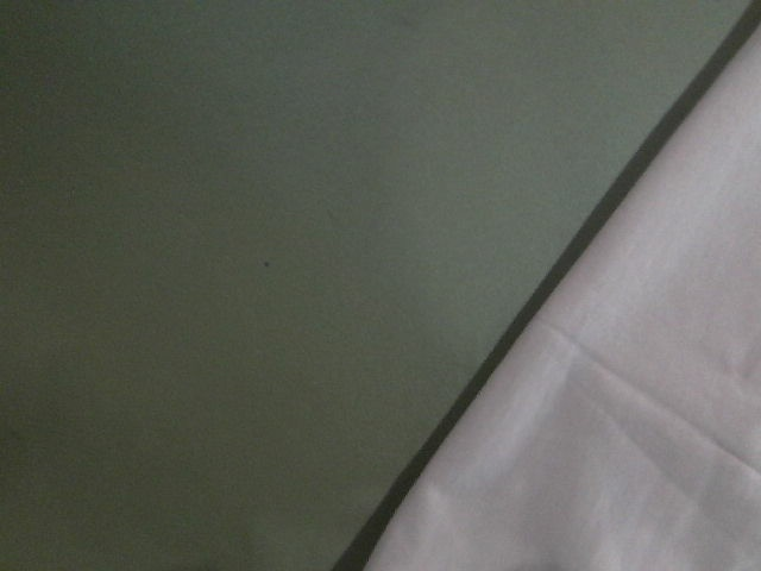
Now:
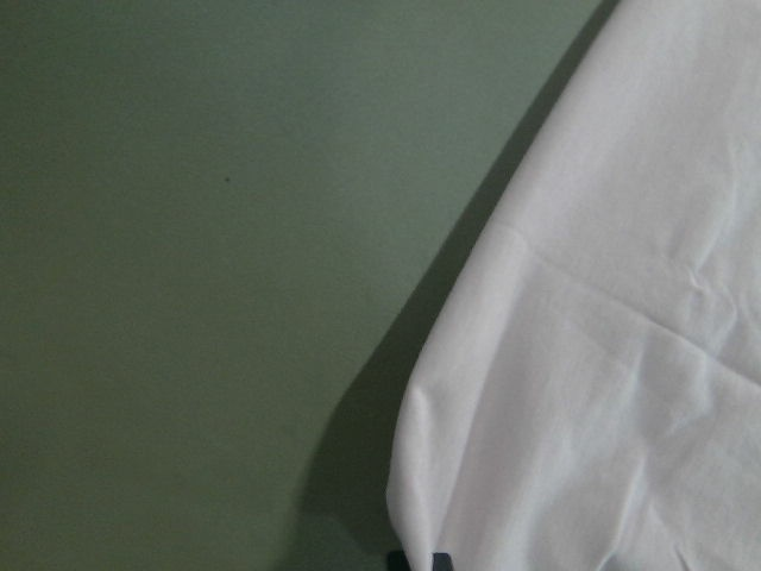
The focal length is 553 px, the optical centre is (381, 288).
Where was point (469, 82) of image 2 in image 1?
[536, 170]
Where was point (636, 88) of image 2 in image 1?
[717, 189]
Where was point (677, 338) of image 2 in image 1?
[746, 469]
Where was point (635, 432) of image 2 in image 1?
[692, 569]
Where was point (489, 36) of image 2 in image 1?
[562, 123]
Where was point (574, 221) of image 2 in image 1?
[640, 328]
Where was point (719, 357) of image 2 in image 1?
out of view
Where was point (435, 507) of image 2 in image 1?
out of view
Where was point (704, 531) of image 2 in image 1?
out of view
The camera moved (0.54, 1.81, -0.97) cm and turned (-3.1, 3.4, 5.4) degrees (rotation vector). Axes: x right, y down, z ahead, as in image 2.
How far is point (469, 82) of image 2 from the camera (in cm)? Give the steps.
Same point in image 1: (536, 170)
Lens distortion: small
Corrected for the turn = (536, 170) rotated by (3.1, -3.4, -5.4) degrees = (490, 128)
Disparity in y = 128 - 82 = 46 px
Pixels from centre = 128 - 288 = -160 px
Depth = (focal length * move down - pixels from centre * move ahead) / disparity = (553 * 1.81 - (-160) * (-0.97)) / 46 = (1000.93 - 155.2) / 46 = 845.73 / 46 = 18.4 cm
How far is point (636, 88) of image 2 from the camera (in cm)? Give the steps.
Same point in image 1: (717, 189)
Lens distortion: small
Corrected for the turn = (717, 189) rotated by (3.1, -3.4, -5.4) degrees = (666, 132)
Disparity in y = 132 - 88 = 44 px
Pixels from centre = 132 - 288 = -156 px
Depth = (focal length * move down - pixels from centre * move ahead) / disparity = (553 * 1.81 - (-156) * (-0.97)) / 44 = (1000.93 - 151.32) / 44 = 849.61 / 44 = 19.3 cm
